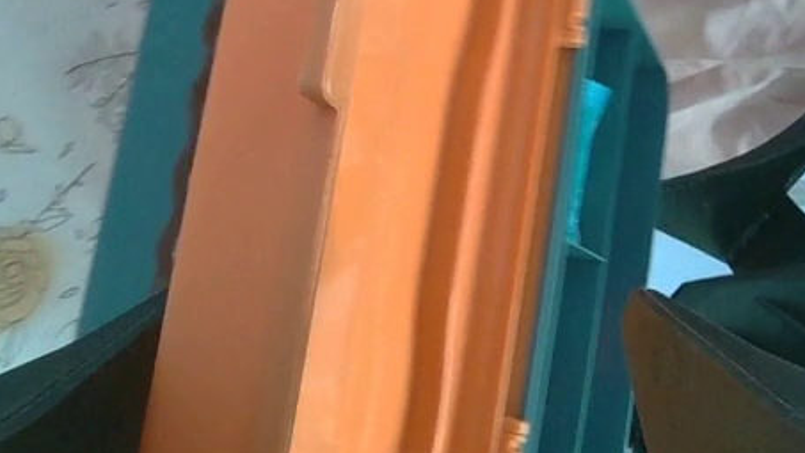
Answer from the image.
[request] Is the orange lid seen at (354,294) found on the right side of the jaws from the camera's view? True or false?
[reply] False
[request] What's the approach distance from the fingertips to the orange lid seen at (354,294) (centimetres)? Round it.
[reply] 1 cm
